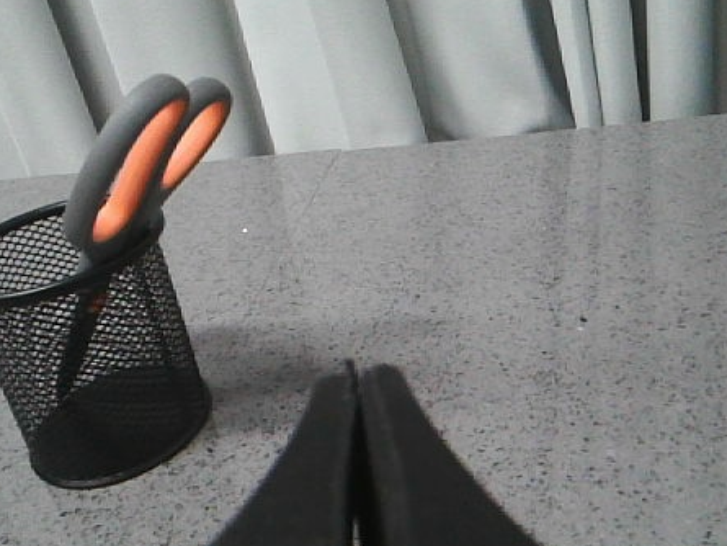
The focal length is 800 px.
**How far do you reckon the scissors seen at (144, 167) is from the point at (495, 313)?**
198 mm.

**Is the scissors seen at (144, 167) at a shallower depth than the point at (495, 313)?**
Yep.

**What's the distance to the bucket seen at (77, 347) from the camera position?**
311 mm.

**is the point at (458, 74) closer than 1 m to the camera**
Yep.

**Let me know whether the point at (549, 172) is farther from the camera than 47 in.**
Nope.

